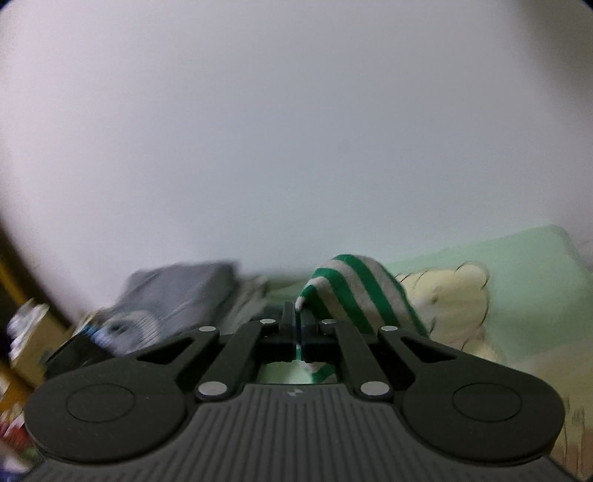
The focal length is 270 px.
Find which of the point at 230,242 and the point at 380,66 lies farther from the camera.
the point at 230,242
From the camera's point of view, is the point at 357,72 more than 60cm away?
no
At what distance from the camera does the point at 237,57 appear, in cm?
The point at 237,57 sits about 30.5cm away.
